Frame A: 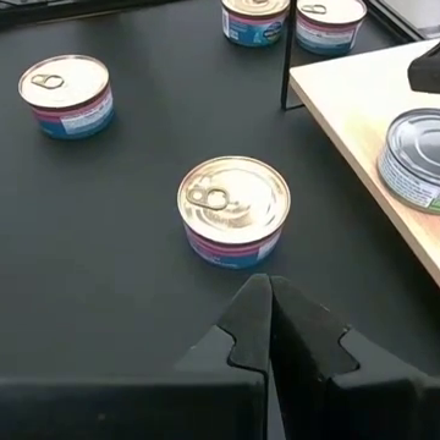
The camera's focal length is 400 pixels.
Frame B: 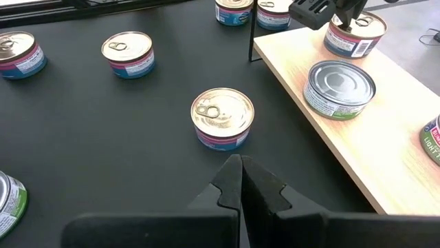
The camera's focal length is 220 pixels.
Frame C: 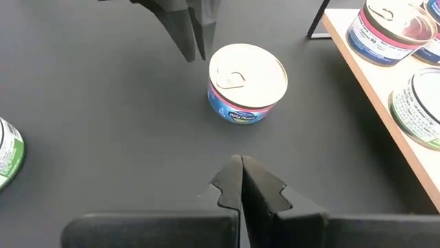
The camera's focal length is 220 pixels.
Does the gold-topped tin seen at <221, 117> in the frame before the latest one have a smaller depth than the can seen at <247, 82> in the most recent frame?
no
